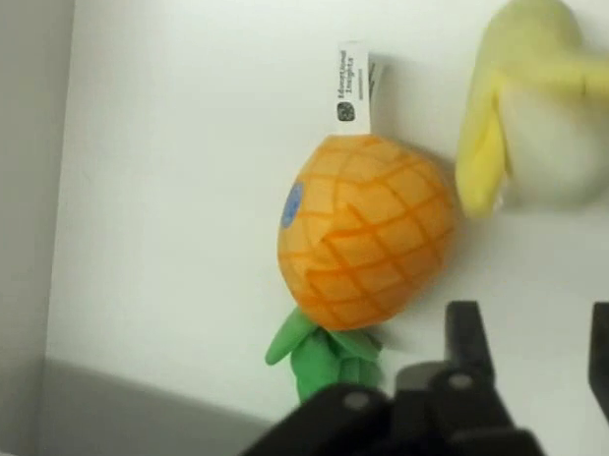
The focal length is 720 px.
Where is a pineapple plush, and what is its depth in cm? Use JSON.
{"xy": [368, 224], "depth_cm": 33.1}
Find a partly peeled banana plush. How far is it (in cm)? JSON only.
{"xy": [551, 88], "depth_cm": 29.4}
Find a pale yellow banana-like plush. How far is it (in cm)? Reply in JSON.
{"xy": [542, 29], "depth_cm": 32.8}
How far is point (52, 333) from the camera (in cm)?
44.9
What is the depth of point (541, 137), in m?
0.298
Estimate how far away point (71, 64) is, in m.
0.397
